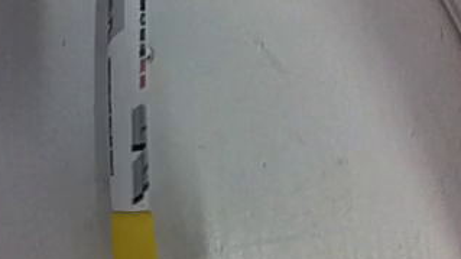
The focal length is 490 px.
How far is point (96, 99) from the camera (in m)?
0.146
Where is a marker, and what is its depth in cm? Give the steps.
Location: (127, 100)
Endpoints: (108, 122), (147, 121)
Apparent size = sqrt((147 - 108)^2 + (122 - 121)^2) = 39 px
True size ≈ 1.2 cm
Depth = focal length * true size / apparent size = 490 * 1.2 / 39 = 15.1 cm
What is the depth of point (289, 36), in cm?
15.8
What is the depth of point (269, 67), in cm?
15.6
